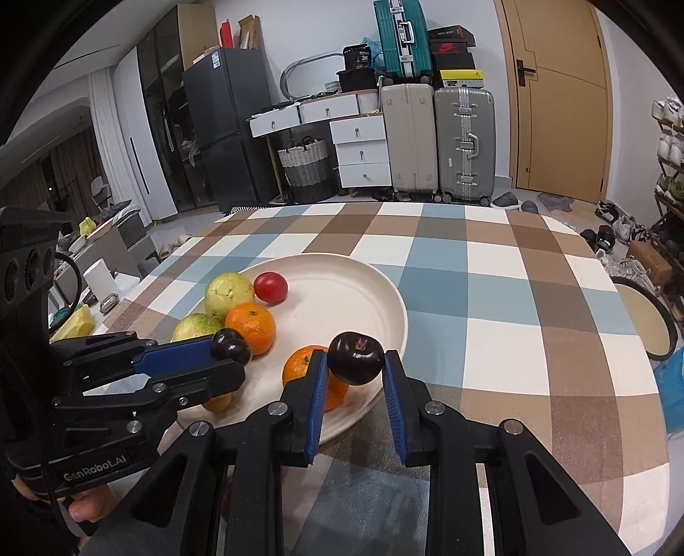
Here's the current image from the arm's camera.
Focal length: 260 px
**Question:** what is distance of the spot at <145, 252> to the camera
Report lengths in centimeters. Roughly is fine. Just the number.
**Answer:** 138

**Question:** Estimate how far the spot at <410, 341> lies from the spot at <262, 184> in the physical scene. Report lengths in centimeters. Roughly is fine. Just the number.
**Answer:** 211

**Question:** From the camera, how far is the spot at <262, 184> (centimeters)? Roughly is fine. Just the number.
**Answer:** 191

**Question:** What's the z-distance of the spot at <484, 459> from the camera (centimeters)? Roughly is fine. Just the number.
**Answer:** 6

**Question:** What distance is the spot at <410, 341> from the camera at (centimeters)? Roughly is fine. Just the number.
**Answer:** 20

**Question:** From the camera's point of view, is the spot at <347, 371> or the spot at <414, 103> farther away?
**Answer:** spot at <414, 103>

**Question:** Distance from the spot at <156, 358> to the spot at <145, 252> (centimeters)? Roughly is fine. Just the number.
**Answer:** 188

